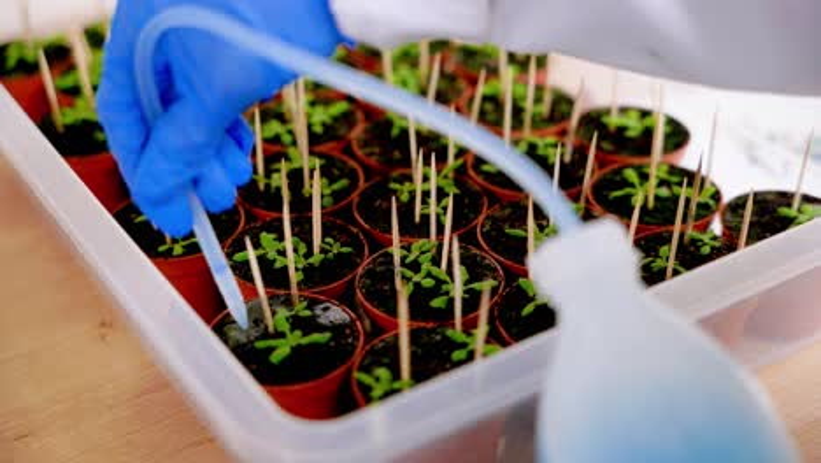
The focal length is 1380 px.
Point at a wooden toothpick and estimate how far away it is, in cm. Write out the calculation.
Pixel: (288, 235)
Endpoints: (283, 160), (295, 306)
Apparent size = sqrt((295 - 283)^2 + (306 - 160)^2) = 146 px
Real size: about 5.6 cm
Distance from the camera = focal length * real size / apparent size = 1380 * 5.6 / 146 = 52.9 cm
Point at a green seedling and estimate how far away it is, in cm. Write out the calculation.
Pixel: (299, 253)
Endpoints: (234, 255), (349, 253)
Apparent size = sqrt((349 - 234)^2 + (255 - 253)^2) = 115 px
Real size: about 4.9 cm
Distance from the camera = focal length * real size / apparent size = 1380 * 4.9 / 115 = 58.8 cm
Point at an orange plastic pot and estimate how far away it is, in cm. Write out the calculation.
Pixel: (318, 388)
Endpoints: (292, 413), (358, 320)
Apparent size = sqrt((358 - 292)^2 + (413 - 320)^2) = 114 px
Real size: about 4.2 cm
Distance from the camera = focal length * real size / apparent size = 1380 * 4.2 / 114 = 50.8 cm
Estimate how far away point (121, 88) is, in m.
0.497
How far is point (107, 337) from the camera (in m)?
0.560
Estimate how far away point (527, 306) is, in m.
0.550
